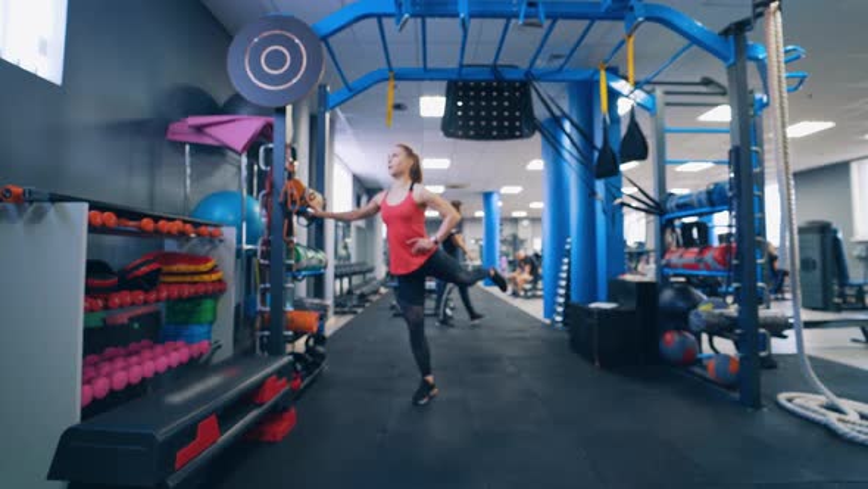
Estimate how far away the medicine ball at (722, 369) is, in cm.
233.0
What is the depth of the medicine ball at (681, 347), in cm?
275.4
